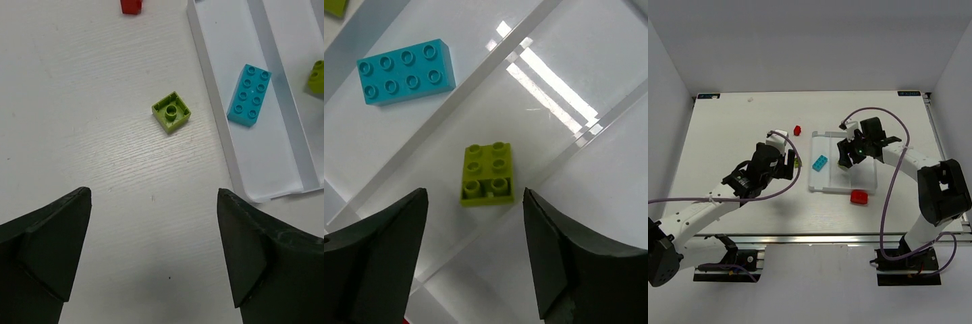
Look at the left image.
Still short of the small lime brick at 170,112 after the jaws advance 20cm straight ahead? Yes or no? No.
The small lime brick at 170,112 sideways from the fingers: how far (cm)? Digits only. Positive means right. +1.3
